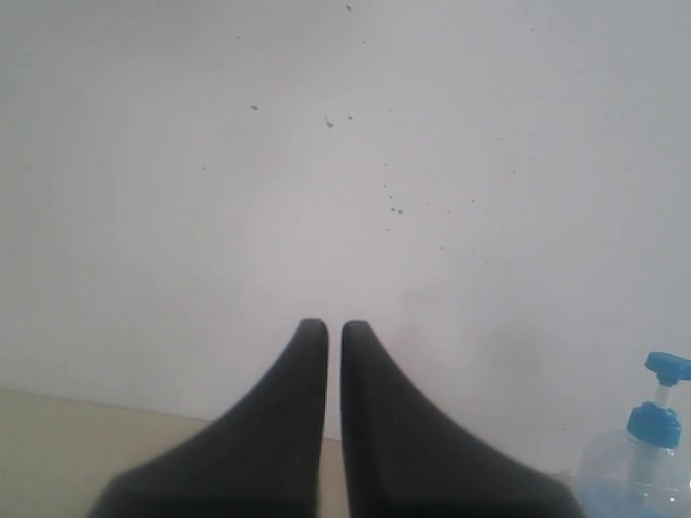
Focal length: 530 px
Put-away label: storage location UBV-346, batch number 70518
Find the distance between the spot at (260, 289) and the camera. Answer in m. Return JSON.
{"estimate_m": 0.558}

0.1 m: is the blue bottle @ (645, 465) farther than that from the camera? Return JSON.
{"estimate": true}

Would the spot at (140, 270) be farther from the viewpoint than the spot at (369, 445)? Return JSON.
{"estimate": true}

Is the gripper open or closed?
Nearly closed, with a narrow gap

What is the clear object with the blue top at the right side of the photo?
A pump bottle

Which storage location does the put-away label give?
The storage location on the label is UBV-346.

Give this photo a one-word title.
Wall

The spot at (403, 73) — depth, in m? Return JSON.
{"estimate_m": 0.522}

